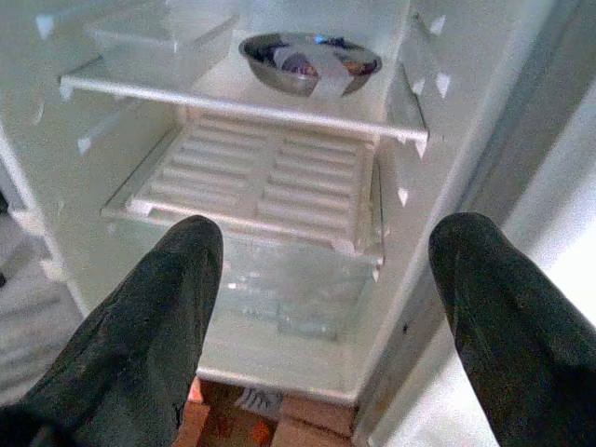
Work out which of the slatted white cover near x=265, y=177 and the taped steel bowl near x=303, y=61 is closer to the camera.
the taped steel bowl

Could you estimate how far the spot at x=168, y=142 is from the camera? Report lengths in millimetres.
593 mm

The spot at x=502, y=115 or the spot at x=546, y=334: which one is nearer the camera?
the spot at x=546, y=334

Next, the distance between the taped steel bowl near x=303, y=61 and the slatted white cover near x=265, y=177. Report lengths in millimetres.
186 mm

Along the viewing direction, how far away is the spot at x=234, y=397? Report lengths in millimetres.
766 mm

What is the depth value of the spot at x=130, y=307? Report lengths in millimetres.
63 mm

